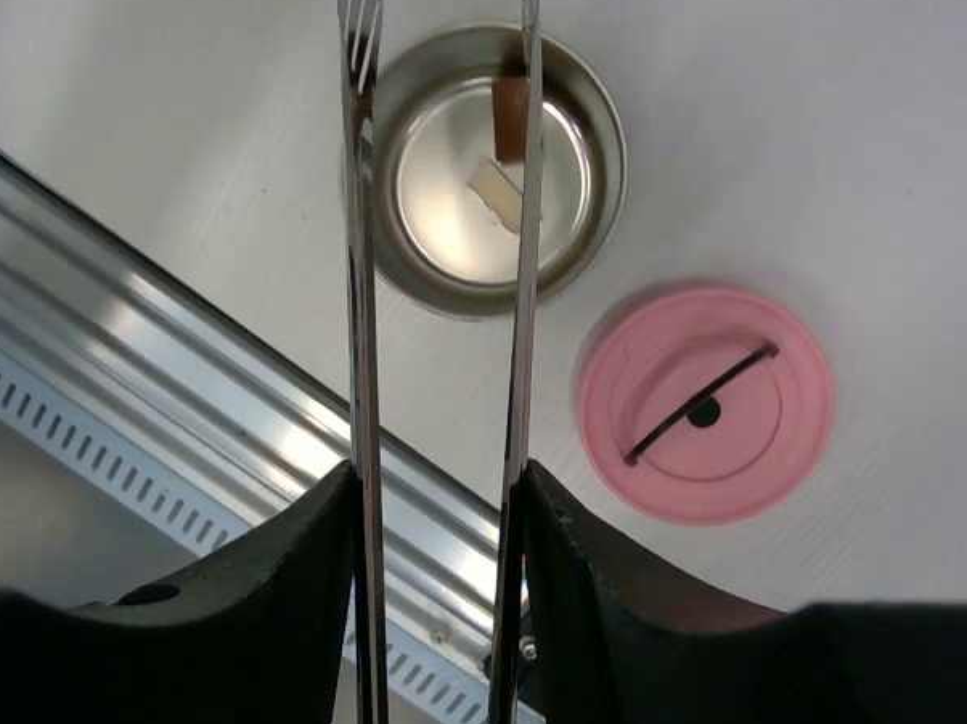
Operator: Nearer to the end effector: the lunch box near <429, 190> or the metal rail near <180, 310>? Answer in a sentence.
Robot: Between the lunch box near <429, 190> and the metal rail near <180, 310>, the end-of-arm tool is nearest to the lunch box.
